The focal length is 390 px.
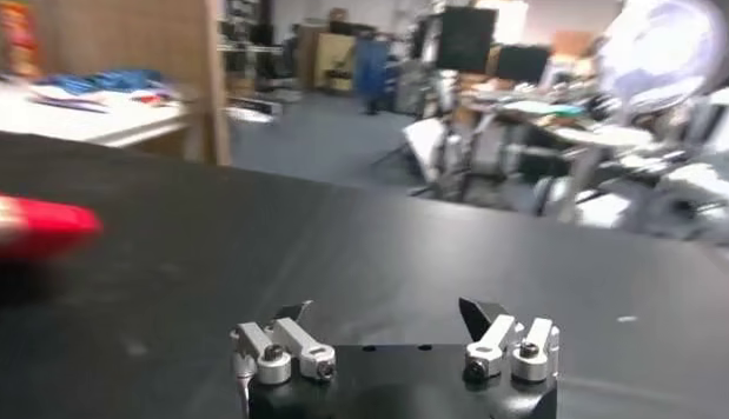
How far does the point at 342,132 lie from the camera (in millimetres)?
4479

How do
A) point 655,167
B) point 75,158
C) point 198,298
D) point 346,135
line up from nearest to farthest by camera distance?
point 198,298, point 75,158, point 655,167, point 346,135

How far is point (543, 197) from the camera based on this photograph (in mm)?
2236

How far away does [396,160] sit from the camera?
12.186 feet

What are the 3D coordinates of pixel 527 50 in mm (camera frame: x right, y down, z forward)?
(1478, -1449, 3512)

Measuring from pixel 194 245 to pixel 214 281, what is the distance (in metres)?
0.08

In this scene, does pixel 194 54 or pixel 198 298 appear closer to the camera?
pixel 198 298

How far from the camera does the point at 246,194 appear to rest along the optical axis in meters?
0.57

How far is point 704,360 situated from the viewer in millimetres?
339

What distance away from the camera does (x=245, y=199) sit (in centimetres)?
54.8

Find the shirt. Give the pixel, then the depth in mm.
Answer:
[37,221], 313 mm

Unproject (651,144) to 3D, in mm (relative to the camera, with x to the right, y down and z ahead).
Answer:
(1019, -231, 1352)

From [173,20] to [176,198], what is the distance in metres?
1.12

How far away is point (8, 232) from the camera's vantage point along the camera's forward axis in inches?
11.73

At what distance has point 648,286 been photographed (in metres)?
0.45

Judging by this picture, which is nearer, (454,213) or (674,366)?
(674,366)

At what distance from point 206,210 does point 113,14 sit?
123.5 centimetres

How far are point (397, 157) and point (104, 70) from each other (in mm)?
2712
